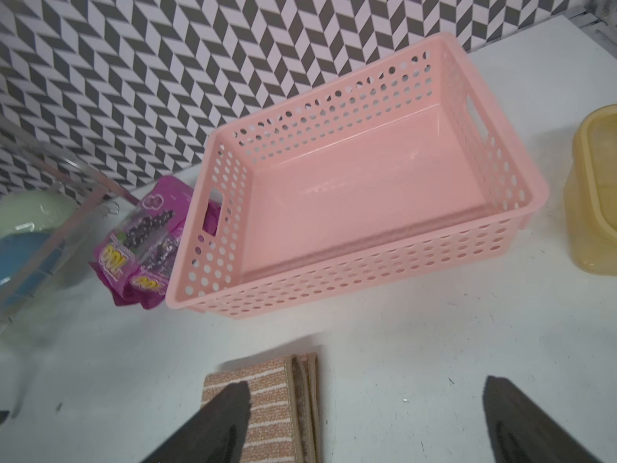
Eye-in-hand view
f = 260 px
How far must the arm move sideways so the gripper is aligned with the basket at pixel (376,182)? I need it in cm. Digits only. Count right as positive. +4.4
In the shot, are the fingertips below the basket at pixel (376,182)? yes
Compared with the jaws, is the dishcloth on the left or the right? left
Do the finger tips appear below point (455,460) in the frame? no
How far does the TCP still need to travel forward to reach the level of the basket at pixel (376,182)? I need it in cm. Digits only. 26.2
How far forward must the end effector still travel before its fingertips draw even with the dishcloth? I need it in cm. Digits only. 9.0
